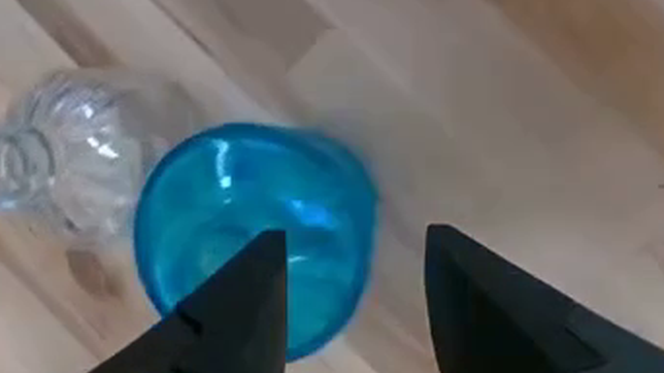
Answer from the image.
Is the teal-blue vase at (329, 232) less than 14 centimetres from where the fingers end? Yes
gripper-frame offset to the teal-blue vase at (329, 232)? Left by 0.2 centimetres; down by 2.6 centimetres; forward by 5.6 centimetres
